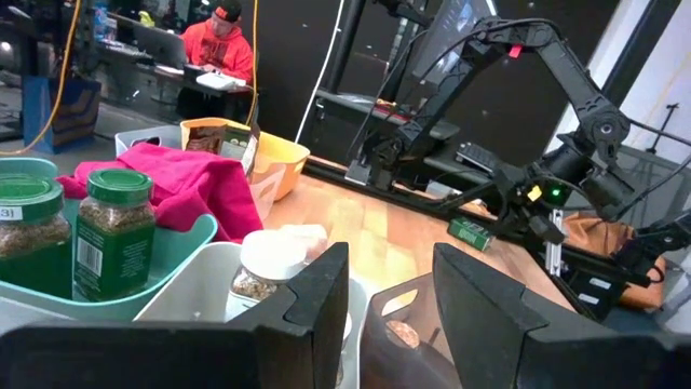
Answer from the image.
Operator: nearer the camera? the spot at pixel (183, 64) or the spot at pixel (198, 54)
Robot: The nearer one is the spot at pixel (183, 64).
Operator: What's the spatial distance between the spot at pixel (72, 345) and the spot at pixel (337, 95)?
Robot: roughly 1.26 m
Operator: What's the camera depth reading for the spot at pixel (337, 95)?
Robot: Estimated at 1.24 m.
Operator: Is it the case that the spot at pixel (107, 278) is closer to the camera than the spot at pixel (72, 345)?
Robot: no
